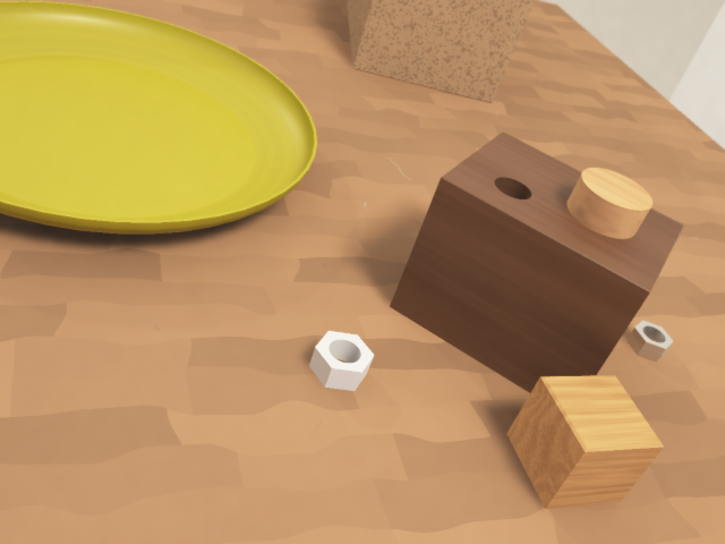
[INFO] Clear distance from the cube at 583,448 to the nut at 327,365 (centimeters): 5.6 centimetres
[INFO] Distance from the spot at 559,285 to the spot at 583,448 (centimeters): 6.3 centimetres
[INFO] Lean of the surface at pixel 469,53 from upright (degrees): 0 deg
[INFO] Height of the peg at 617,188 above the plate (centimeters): 1.3 centimetres
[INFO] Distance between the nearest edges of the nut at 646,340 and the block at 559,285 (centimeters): 0.9 centimetres
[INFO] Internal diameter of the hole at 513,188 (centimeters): 1.5 centimetres
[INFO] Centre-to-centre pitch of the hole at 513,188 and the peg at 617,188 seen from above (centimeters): 3.6 centimetres
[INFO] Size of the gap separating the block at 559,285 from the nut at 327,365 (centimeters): 3.8 centimetres
